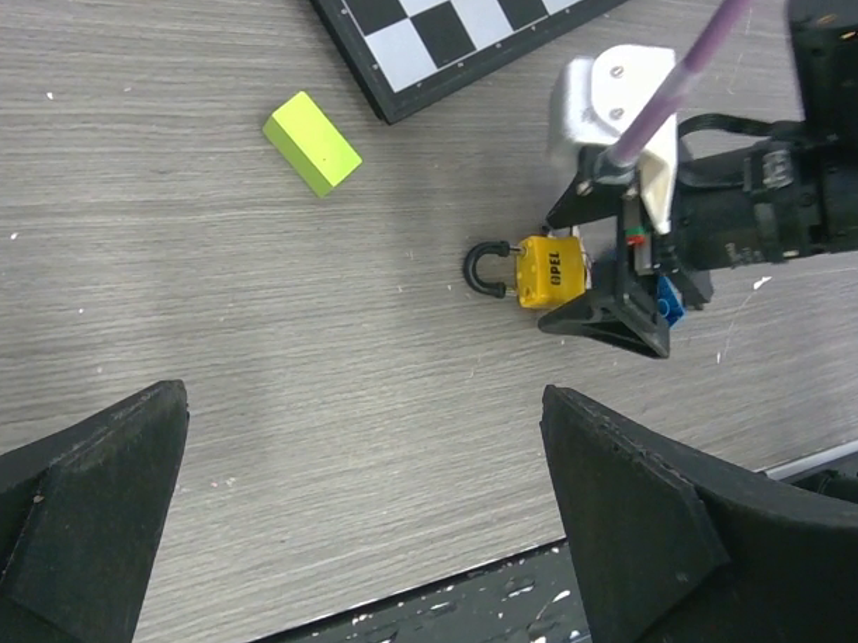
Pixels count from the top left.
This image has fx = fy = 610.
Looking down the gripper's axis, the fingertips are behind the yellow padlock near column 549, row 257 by 0.196 m.
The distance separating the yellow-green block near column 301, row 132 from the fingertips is 0.214 m.
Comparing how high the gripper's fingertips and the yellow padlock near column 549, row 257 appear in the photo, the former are lower.
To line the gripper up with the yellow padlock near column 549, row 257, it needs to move 0.115 m to the right.
